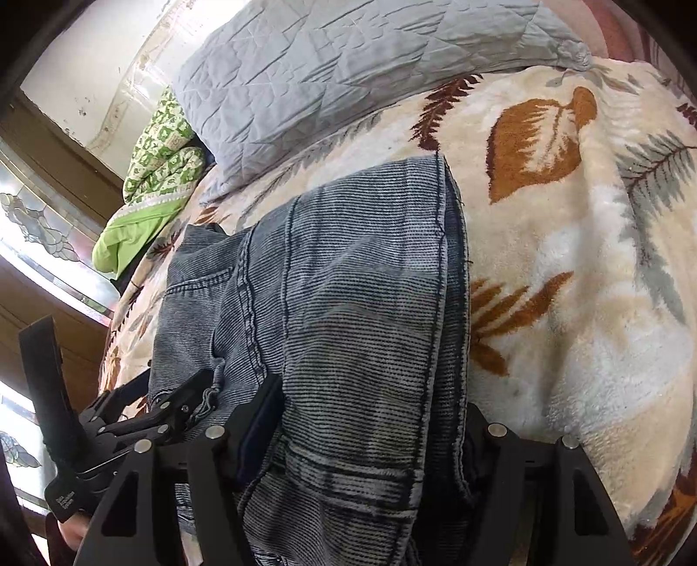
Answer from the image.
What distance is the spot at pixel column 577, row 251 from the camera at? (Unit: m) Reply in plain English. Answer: About 0.091 m.
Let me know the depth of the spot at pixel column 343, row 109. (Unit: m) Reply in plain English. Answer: Roughly 0.259 m.
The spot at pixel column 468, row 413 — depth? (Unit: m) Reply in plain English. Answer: It's 0.083 m away.
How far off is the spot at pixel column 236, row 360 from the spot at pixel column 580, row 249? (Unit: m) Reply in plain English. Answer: Around 0.190 m.
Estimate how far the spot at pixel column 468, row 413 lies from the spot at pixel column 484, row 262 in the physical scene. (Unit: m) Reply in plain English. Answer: Best guess: 0.080 m.
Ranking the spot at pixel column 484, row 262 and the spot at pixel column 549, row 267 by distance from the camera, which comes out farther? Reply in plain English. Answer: The spot at pixel column 484, row 262, by depth.
